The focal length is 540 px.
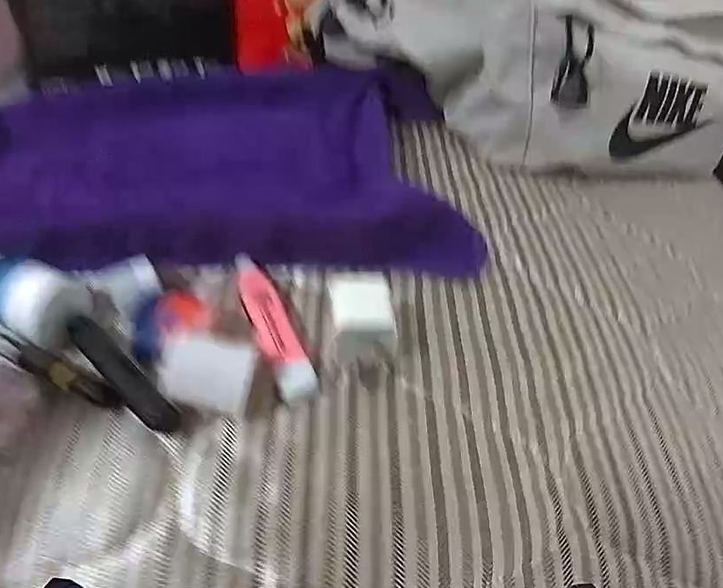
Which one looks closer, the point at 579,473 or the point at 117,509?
the point at 117,509

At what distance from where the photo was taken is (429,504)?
18.7cm

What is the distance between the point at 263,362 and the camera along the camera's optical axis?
231 mm

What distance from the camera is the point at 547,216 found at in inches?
13.39

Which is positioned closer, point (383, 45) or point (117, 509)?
point (117, 509)

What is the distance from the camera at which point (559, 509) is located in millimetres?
189

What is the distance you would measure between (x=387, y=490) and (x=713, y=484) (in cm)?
15.7

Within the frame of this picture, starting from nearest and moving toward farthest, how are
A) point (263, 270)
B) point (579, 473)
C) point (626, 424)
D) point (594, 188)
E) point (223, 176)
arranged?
1. point (579, 473)
2. point (626, 424)
3. point (263, 270)
4. point (223, 176)
5. point (594, 188)

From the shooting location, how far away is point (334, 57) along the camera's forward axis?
0.45 m

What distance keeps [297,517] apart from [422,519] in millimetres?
46

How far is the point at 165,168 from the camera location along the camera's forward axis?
343mm

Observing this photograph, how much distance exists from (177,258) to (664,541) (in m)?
0.26

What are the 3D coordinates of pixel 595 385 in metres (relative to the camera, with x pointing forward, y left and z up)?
(0.238, -0.112, -0.038)

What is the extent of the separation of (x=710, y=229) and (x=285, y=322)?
0.35m

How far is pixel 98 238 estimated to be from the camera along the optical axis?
0.819ft

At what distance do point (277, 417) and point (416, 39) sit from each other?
0.27 meters

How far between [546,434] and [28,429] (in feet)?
0.74

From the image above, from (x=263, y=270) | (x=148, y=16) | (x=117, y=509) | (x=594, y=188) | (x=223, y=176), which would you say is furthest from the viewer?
(x=148, y=16)

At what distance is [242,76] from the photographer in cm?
39.6

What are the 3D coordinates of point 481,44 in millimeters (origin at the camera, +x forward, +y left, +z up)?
(333, -81, 172)

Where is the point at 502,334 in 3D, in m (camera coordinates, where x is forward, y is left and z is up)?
(0.254, -0.067, -0.018)

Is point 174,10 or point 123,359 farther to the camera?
point 174,10

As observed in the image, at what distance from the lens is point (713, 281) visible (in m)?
0.32
